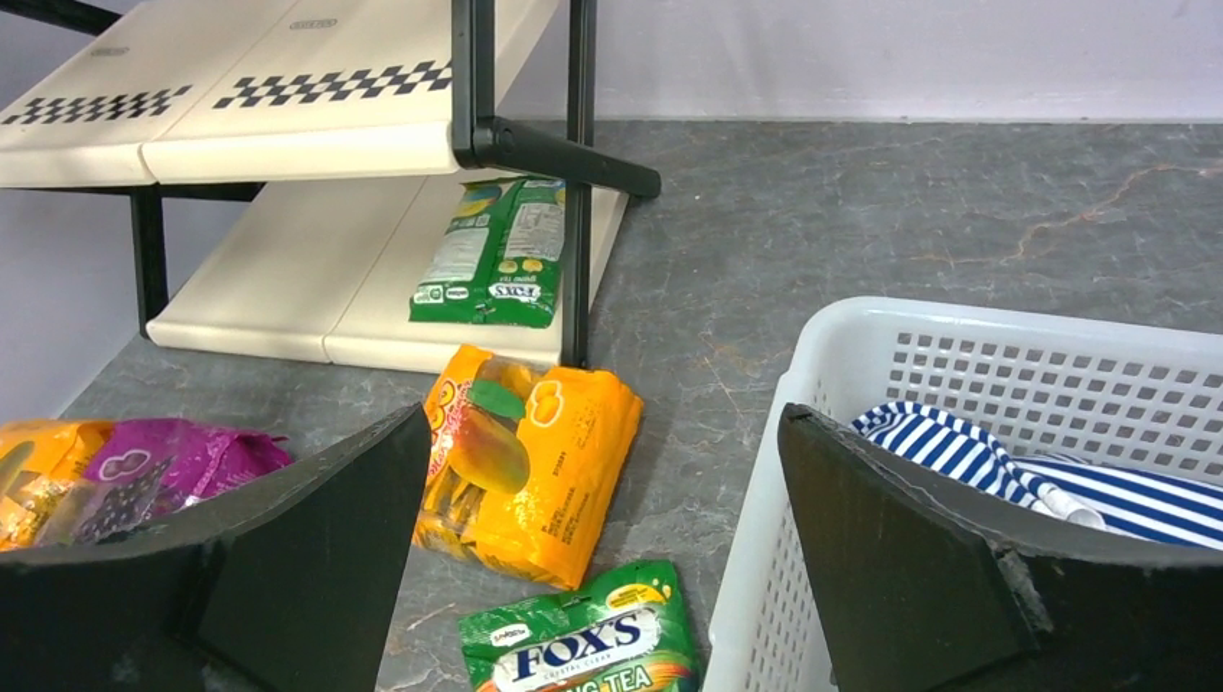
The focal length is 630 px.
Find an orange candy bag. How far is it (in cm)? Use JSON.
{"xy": [532, 426], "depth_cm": 38.5}
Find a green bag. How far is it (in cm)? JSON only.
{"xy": [596, 637], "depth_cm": 35.2}
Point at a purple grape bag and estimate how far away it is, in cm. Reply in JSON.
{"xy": [172, 462], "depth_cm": 44.0}
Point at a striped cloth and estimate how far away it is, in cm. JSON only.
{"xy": [1148, 505], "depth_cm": 28.6}
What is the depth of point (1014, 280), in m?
0.458
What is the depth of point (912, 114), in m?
0.599
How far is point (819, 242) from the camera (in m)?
0.523
